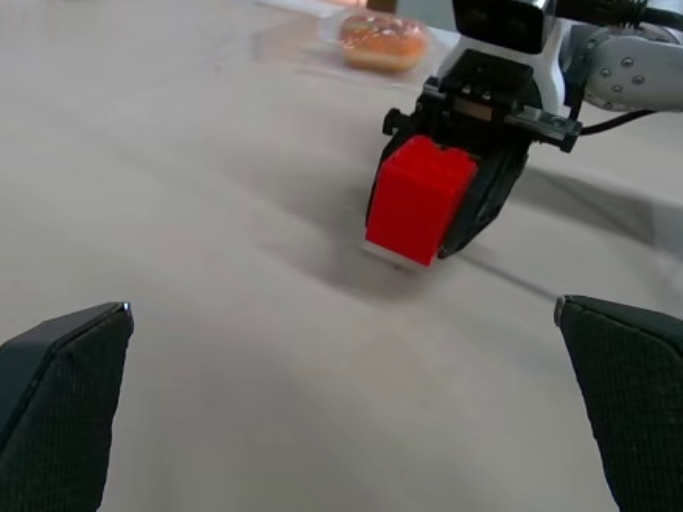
For the bun at pixel (377, 41), the width is 1.8 inches.
Tip to tip, the bun at pixel (377, 41) measures about 3.0 inches.
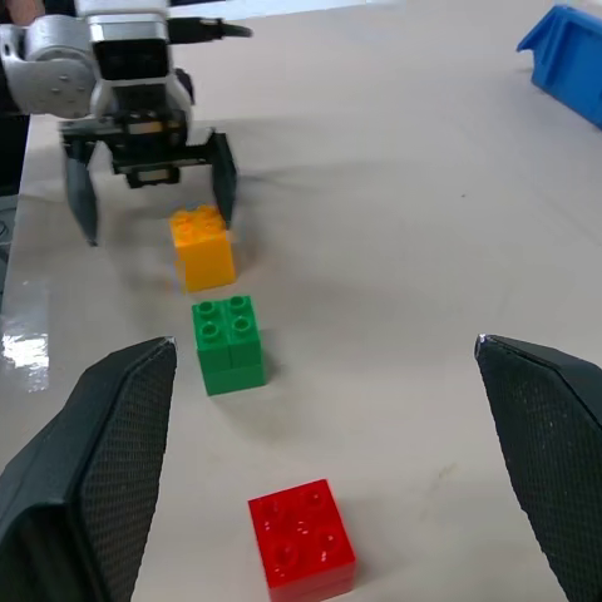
For the studded green cube at pixel (226, 326), the width is 1.1 inches.
Tip to tip, the yellow cube at pixel (201, 235) measures about 1.9 inches.
